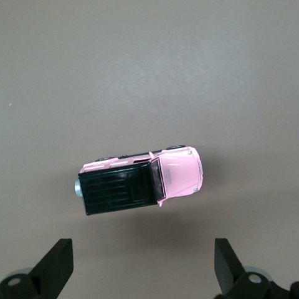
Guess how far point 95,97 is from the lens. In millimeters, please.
approximately 272 mm
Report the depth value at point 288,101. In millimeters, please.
approximately 259 mm
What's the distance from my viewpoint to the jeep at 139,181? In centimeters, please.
approximately 22.9 cm
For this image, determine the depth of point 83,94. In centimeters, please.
approximately 27.2 cm
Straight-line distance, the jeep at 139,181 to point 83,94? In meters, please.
approximately 0.119 m
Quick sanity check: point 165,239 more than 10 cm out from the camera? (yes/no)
yes
